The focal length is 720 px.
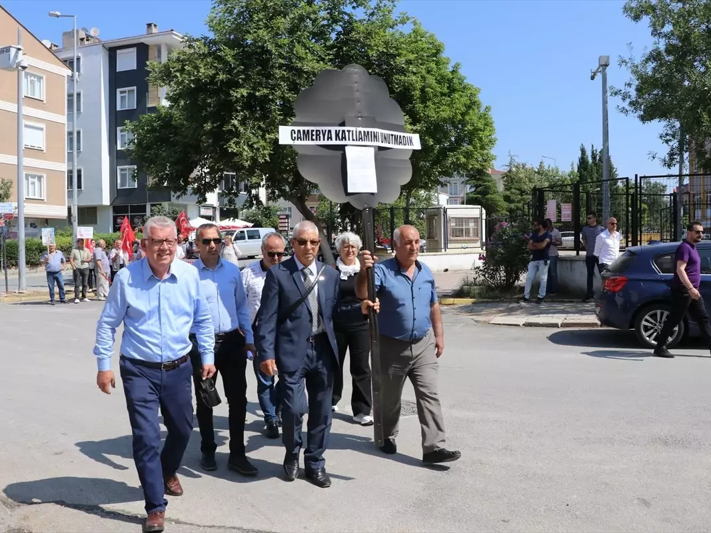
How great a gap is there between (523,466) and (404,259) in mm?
1804

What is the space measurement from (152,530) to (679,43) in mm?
14708

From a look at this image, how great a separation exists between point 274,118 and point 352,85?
17.5 metres

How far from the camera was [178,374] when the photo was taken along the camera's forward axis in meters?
4.55

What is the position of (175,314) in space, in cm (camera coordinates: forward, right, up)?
(456, -113, -30)

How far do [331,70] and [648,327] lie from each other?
288 inches

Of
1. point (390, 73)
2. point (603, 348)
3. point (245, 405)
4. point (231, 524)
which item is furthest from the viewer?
point (390, 73)

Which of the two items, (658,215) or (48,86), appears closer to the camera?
(658,215)

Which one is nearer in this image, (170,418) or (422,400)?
(170,418)

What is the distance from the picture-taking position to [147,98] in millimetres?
53368

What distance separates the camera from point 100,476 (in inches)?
214

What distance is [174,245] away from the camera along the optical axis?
4.45 m

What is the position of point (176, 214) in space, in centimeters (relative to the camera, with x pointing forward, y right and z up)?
(5168, -1280, 374)

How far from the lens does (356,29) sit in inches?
952

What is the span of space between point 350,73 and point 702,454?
404 cm

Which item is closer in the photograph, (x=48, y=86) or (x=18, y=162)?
(x=18, y=162)

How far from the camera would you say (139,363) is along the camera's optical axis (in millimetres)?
4429

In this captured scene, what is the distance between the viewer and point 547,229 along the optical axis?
16.5 m

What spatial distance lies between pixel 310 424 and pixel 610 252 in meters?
11.3

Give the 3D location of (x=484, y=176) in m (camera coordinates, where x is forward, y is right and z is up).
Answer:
(68.07, 12.16, 8.43)

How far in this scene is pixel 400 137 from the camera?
5.64 meters

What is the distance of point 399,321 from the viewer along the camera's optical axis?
546 cm

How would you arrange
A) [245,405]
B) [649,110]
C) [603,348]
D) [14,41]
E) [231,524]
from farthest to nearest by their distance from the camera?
1. [14,41]
2. [649,110]
3. [603,348]
4. [245,405]
5. [231,524]
